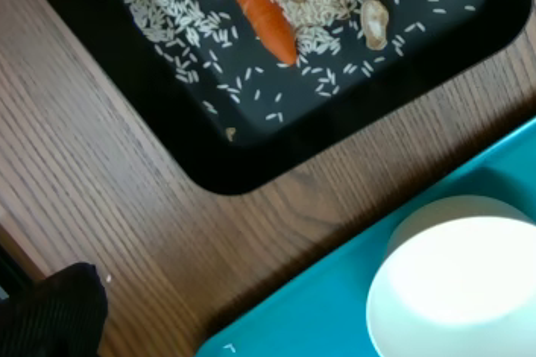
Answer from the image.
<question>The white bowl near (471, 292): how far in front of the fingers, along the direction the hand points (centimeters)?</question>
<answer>15.8 cm.</answer>
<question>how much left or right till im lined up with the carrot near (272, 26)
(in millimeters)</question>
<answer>33 mm left.</answer>
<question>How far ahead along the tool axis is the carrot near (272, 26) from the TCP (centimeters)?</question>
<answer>16.9 cm.</answer>
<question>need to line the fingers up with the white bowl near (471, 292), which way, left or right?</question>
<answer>Right.</answer>
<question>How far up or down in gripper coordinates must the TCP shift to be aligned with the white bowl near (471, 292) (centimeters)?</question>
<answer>16.2 cm down.</answer>
